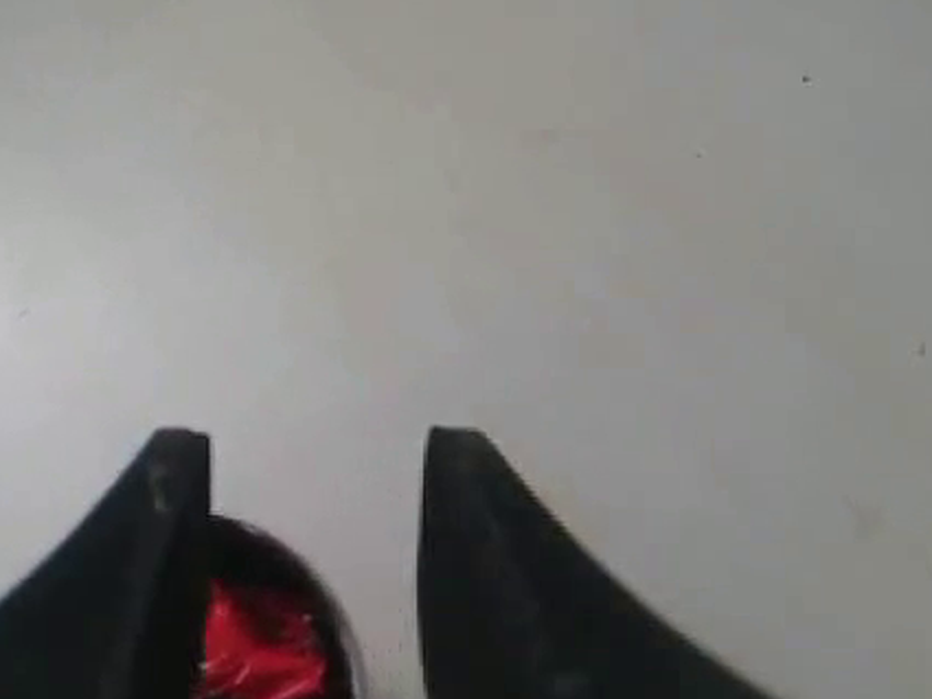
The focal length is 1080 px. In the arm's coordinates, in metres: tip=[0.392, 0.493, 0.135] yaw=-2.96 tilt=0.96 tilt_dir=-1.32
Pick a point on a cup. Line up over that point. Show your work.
Cup: at (341, 682)
Going straight down, the gripper lands at: (351, 657)
Offset right in the image ≈ -0.002 m
Offset up in the image ≈ -0.003 m
Image right, in the arm's axes = (cos(yaw), sin(yaw)) = (cos(-2.96), sin(-2.96)) = (-0.984, -0.181)
Image up, in the arm's axes = (-sin(yaw), cos(yaw)) = (0.181, -0.984)
Move = offset right * image right + offset up * image up = -0.002 * (-0.984, -0.181) + (-0.003) * (0.181, -0.984) = (0.001, 0.003) m
New position = tip + move = (0.392, 0.493) + (0.001, 0.003) = (0.393, 0.496) m
Length of the move = sqrt(0.001^2 + 0.003^2) = 0.003 m
Already lined up (within 0.02 m)? 0.003 < 0.02, so yes
